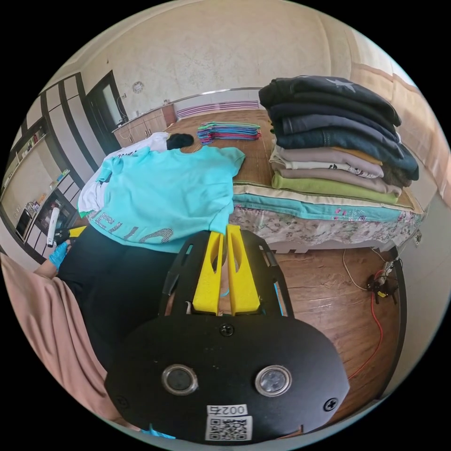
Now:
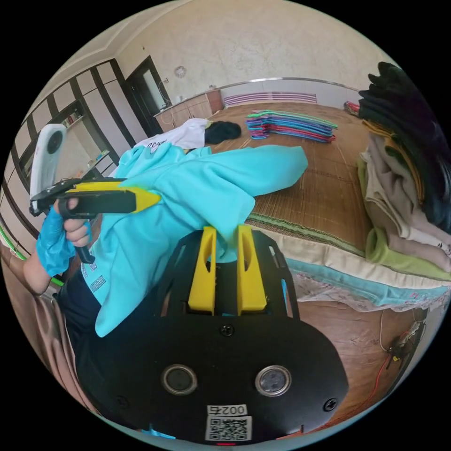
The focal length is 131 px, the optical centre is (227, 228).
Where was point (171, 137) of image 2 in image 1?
[141, 147]
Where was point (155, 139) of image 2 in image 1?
[124, 151]
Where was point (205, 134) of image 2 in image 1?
[166, 144]
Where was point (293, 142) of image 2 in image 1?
[230, 143]
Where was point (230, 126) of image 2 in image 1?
[186, 137]
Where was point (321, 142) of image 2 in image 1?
[250, 140]
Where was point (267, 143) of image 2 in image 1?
[214, 145]
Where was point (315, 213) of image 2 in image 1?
[240, 175]
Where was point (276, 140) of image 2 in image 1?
[218, 143]
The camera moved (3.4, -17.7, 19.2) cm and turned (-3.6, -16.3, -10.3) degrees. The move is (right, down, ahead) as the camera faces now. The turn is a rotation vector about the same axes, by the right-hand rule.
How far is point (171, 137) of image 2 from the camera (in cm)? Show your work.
Same point in image 1: (141, 147)
Lens distortion: too large to triangulate
Estimated depth ~ 55.2 cm
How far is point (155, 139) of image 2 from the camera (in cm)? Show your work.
Same point in image 1: (124, 151)
Lens distortion: too large to triangulate
Estimated depth ~ 79.1 cm
